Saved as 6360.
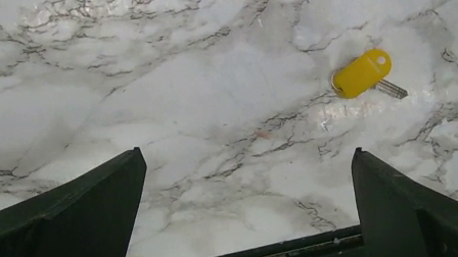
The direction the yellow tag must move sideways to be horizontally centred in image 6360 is left.
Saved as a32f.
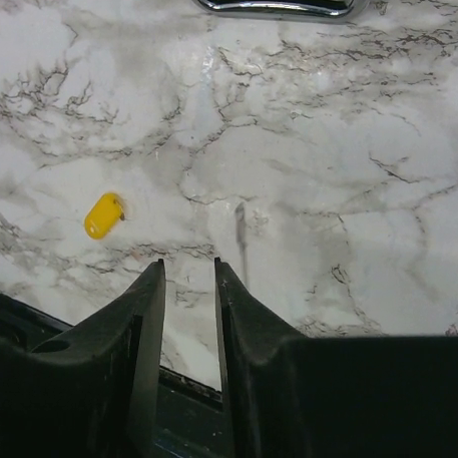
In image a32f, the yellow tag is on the left.
